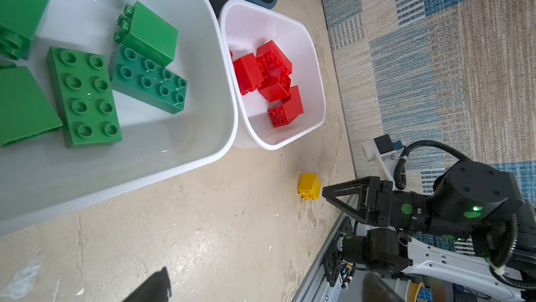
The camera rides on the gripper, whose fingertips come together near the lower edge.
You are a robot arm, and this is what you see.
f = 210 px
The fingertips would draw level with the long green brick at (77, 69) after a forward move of 0.108 m.
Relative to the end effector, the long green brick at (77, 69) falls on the left.
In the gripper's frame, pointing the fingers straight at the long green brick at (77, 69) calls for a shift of 0.136 m to the left and 0.074 m up.
